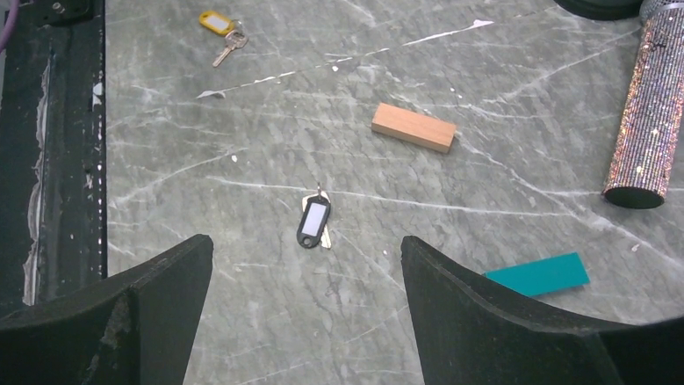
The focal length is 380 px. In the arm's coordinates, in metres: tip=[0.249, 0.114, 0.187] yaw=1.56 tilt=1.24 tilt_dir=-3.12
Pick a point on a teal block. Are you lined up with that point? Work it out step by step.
Teal block: pixel (553, 274)
Where the gripper would land if lowered straight down: (334, 300)
Gap right in the image: about 0.175 m
Gap up in the image: about 0.016 m
Image right, in the arm's axes = (cos(yaw), sin(yaw)) = (cos(1.56), sin(1.56)) = (0.011, 1.000)
Image up, in the arm's axes = (-sin(yaw), cos(yaw)) = (-1.000, 0.011)
Move = gap right * image right + gap up * image up = 0.175 * (0.011, 1.000) + 0.016 * (-1.000, 0.011) = (-0.014, 0.175) m
Goal = tip + move = (0.249, 0.114) + (-0.014, 0.175) = (0.235, 0.289) m
Length of the move = sqrt((-0.014)^2 + 0.175^2) = 0.176 m
Lined up (within 0.02 m)? 0.176 >= 0.02, so no
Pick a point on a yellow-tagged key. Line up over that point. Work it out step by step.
Yellow-tagged key: pixel (212, 19)
Where the gripper would land if lowered straight down: (334, 300)
Gap right in the image: about -0.136 m
Gap up in the image: about 0.320 m
Image right, in the arm's axes = (cos(yaw), sin(yaw)) = (cos(1.56), sin(1.56)) = (0.011, 1.000)
Image up, in the arm's axes = (-sin(yaw), cos(yaw)) = (-1.000, 0.011)
Move = gap right * image right + gap up * image up = -0.136 * (0.011, 1.000) + 0.320 * (-1.000, 0.011) = (-0.321, -0.132) m
Goal = tip + move = (0.249, 0.114) + (-0.321, -0.132) = (-0.072, -0.018) m
Length of the move = sqrt((-0.321)^2 + (-0.132)^2) = 0.347 m
Lined up before moving (within 0.02 m)? 0.347 >= 0.02, so no
